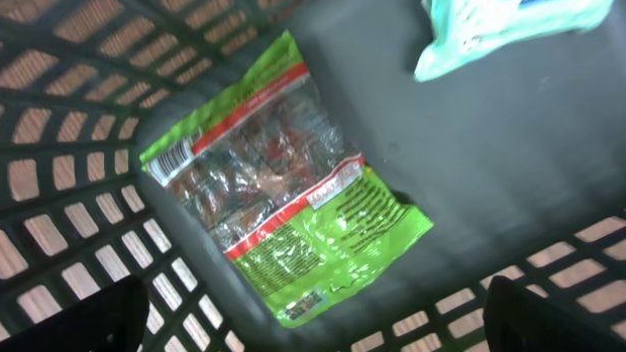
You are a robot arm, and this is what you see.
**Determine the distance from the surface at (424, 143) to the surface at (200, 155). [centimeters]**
about 15.9 cm

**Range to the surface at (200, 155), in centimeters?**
about 22.2 cm

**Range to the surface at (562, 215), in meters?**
about 0.241 m

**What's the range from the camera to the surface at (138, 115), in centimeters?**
about 22.4 cm

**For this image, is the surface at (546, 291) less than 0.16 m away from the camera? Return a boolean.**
false

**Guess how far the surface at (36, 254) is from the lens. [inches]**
about 6.3 in

